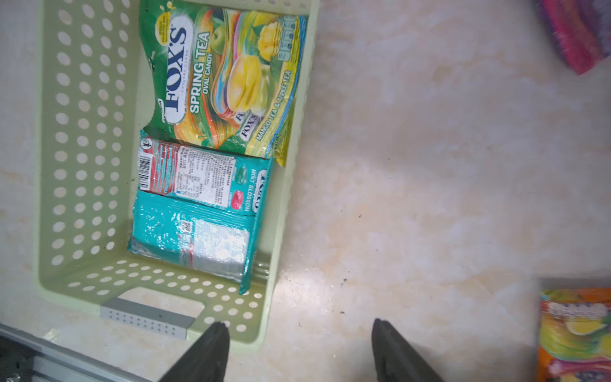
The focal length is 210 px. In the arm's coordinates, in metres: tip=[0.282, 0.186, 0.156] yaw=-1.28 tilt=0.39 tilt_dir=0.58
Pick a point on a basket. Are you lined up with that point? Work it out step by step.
Basket: pixel (96, 105)
Spot straight below the gripper: (318, 238)
Gap right in the image ~ -0.211 m
Gap up in the image ~ 0.127 m
Image right, in the arm's axes = (cos(yaw), sin(yaw)) = (cos(-1.28), sin(-1.28)) = (0.287, -0.958)
Image up, in the arm's axes = (-sin(yaw), cos(yaw)) = (0.958, 0.287)
Move = gap right * image right + gap up * image up = -0.211 * (0.287, -0.958) + 0.127 * (0.958, 0.287) = (0.061, 0.239) m
Goal = tip + move = (0.282, 0.186) + (0.061, 0.239) = (0.343, 0.425) m
Distance to move = sqrt(0.061**2 + 0.239**2) = 0.247 m
Lined up (within 0.02 m)? 0.247 >= 0.02, so no
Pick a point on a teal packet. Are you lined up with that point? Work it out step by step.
Teal packet: pixel (198, 236)
Spot straight below the gripper: (318, 238)
Gap right in the image ~ -0.125 m
Gap up in the image ~ 0.005 m
Image right, in the arm's axes = (cos(yaw), sin(yaw)) = (cos(-1.28), sin(-1.28)) = (0.287, -0.958)
Image up, in the arm's axes = (-sin(yaw), cos(yaw)) = (0.958, 0.287)
Move = gap right * image right + gap up * image up = -0.125 * (0.287, -0.958) + 0.005 * (0.958, 0.287) = (-0.031, 0.121) m
Goal = tip + move = (0.282, 0.186) + (-0.031, 0.121) = (0.251, 0.307) m
Distance to move = sqrt((-0.031)**2 + 0.121**2) = 0.125 m
Lined up (within 0.02 m)? 0.125 >= 0.02, so no
